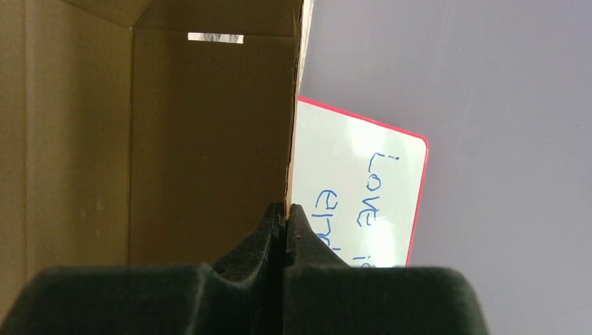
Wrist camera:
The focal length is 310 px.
farther of the surface at [11, 63] and the surface at [108, 148]:
The surface at [108, 148].
measured depth of the surface at [557, 103]:
0.502 m.
the surface at [460, 21] compared to the surface at [136, 249], nearer:
The surface at [136, 249].
the surface at [147, 289] depth (from camera):
0.032 m.
Euclidean the surface at [147, 289]–the surface at [557, 103]:
0.660 m.
